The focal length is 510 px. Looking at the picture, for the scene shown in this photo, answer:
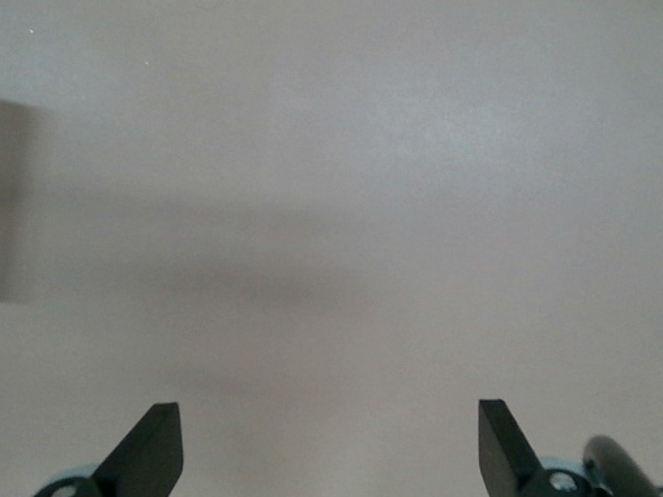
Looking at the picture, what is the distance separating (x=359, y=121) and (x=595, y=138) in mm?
292

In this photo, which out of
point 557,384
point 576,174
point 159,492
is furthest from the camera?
point 557,384

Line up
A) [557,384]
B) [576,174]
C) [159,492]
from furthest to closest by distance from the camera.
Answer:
[557,384] > [576,174] > [159,492]

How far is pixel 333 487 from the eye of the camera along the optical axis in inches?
27.56

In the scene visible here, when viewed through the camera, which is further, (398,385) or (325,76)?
(398,385)

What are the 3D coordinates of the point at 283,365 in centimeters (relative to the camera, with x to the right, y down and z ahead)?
(-6.1, 15.3, 67.3)

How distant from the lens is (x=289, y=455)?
0.696m

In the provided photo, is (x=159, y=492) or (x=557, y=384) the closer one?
(x=159, y=492)

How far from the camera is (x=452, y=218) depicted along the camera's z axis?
62.4 centimetres

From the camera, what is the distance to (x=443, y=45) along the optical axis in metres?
0.587

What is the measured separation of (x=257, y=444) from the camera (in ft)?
2.283

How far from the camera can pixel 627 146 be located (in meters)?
0.593

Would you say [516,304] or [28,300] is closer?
[516,304]

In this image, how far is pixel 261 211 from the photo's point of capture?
63.9 cm

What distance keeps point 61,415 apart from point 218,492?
23.4 cm

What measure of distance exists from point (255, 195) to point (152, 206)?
0.132 metres

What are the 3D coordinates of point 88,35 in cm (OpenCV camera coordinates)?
(-29.4, -25.8, 61.4)

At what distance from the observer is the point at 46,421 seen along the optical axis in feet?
2.331

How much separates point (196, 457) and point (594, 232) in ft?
1.974

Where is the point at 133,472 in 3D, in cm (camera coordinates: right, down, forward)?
(-4.7, 5.3, 12.4)

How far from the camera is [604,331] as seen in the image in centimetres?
63.6

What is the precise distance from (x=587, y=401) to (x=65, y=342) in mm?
692
